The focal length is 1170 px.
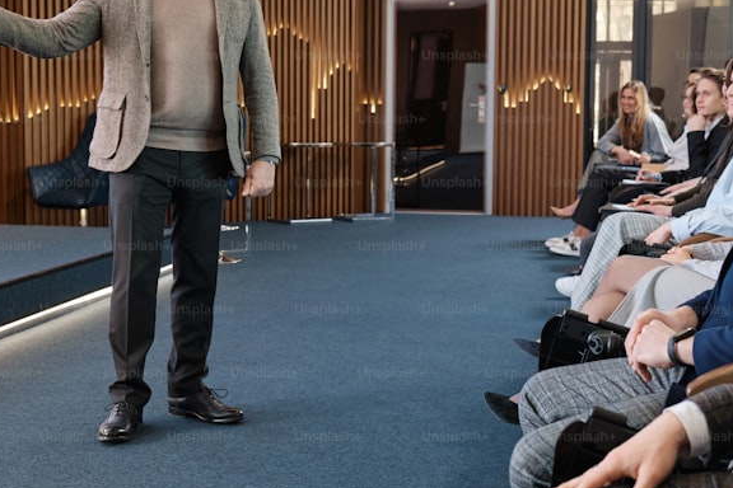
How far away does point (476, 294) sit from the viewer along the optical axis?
275 inches

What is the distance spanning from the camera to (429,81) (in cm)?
1320

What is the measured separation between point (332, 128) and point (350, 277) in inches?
169

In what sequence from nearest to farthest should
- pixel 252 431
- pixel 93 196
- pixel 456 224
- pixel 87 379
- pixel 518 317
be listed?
1. pixel 252 431
2. pixel 87 379
3. pixel 518 317
4. pixel 93 196
5. pixel 456 224

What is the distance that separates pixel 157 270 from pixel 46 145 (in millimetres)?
6673

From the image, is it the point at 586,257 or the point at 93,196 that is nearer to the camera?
the point at 586,257

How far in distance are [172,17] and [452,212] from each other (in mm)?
8811

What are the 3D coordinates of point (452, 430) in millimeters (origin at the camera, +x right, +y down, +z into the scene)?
(292, 633, 3936)

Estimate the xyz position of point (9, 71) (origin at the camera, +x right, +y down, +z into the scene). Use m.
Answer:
(-3.00, -1.45, 10.13)

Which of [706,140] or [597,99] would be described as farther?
[597,99]

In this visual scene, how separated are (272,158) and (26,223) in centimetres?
694

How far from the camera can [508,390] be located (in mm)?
4488

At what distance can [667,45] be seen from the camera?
11.9m

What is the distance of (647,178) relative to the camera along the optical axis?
7.69 m

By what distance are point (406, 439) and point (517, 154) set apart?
8.63 meters

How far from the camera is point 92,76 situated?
10312 millimetres

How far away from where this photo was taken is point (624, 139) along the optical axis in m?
9.26

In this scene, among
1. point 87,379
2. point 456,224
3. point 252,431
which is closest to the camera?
point 252,431

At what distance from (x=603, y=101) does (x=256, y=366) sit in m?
7.95

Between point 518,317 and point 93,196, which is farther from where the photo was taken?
point 93,196

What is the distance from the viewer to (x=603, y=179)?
811cm

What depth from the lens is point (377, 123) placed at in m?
12.2

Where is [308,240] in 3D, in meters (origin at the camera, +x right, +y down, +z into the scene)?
(-0.48, -0.03, 9.76)
